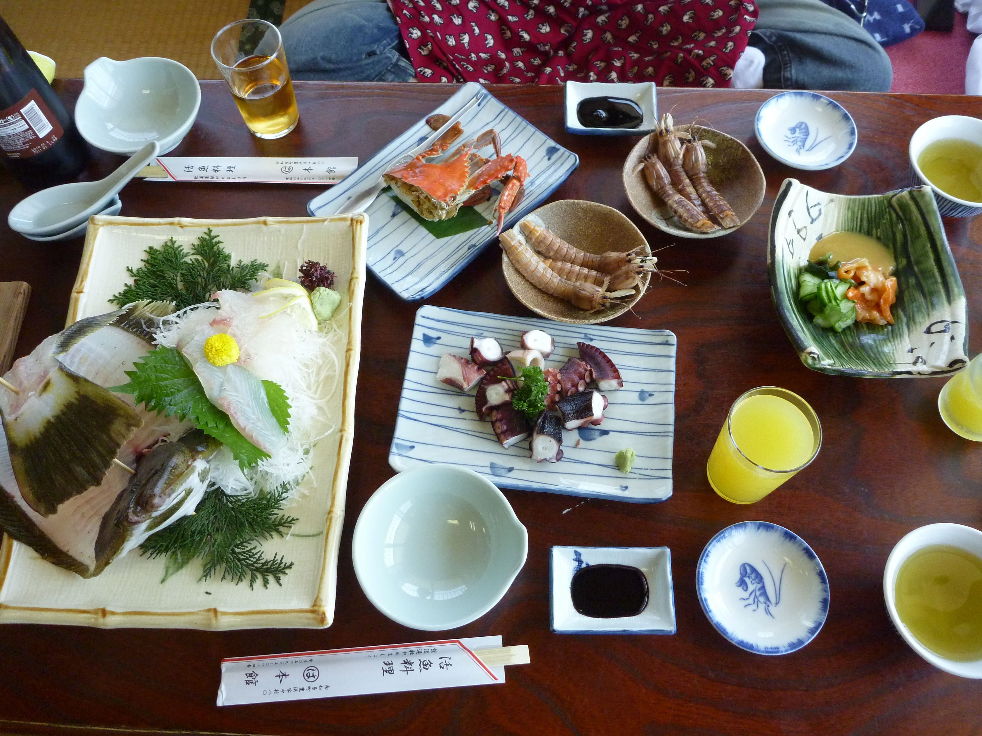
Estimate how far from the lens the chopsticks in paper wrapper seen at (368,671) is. 48.3 cm
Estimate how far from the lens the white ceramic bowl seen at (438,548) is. 51.6 cm
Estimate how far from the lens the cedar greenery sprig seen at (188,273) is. 57.4 cm
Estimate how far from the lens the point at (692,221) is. 63.2 cm
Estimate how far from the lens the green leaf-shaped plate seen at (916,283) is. 59.6 cm
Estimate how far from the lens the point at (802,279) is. 59.9 cm
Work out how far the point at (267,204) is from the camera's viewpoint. 67.0 cm
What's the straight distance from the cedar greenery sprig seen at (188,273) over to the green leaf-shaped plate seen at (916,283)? 57.4 cm
